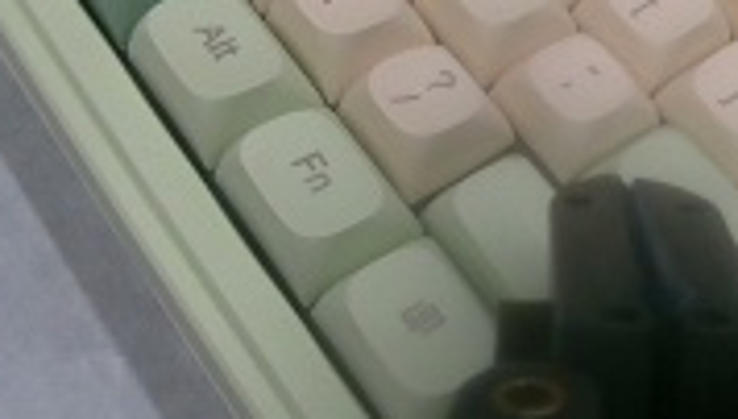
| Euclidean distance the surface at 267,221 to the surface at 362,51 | 2.7 centimetres |
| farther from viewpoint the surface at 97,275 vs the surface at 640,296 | the surface at 97,275 |
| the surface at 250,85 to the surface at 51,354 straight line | 4.7 centimetres |
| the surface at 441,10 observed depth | 12.9 centimetres |
